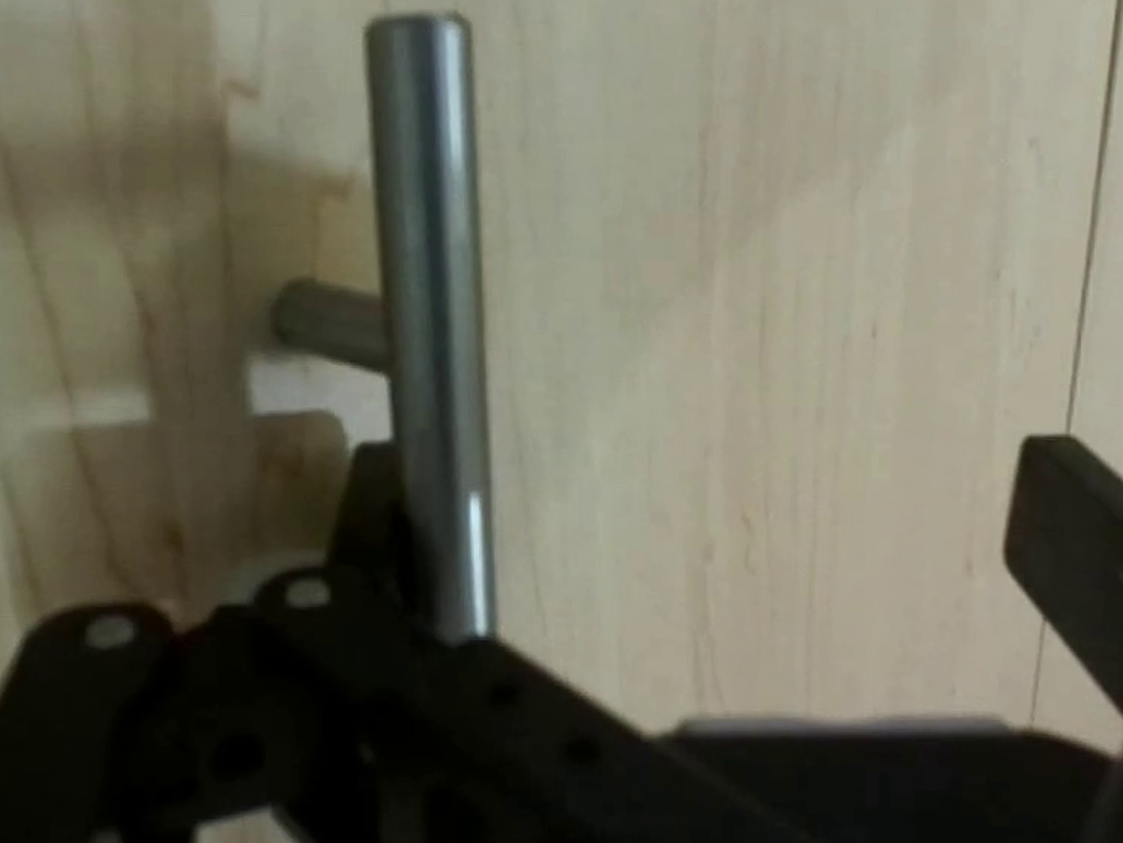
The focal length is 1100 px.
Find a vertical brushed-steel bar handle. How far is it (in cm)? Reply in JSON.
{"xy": [416, 44], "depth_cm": 11.9}
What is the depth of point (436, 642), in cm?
10.0
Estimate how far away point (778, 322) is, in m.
0.28
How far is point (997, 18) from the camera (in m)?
0.31
